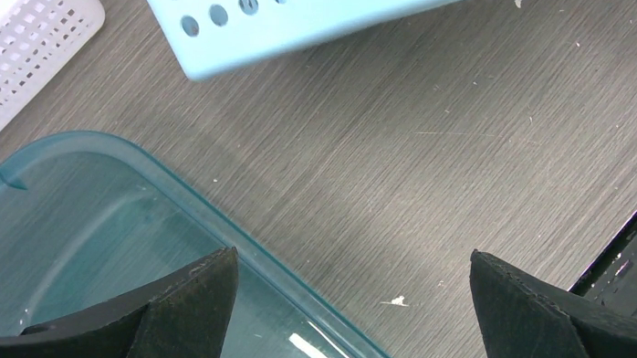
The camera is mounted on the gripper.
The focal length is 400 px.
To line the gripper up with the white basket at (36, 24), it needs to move 23.7 centimetres to the left.
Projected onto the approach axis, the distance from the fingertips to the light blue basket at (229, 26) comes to 10.2 centimetres.
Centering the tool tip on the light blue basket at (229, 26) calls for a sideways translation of 5.9 centimetres to the left.
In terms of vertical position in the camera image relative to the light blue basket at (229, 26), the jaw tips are further down.
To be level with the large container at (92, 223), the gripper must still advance 13.0 centimetres.
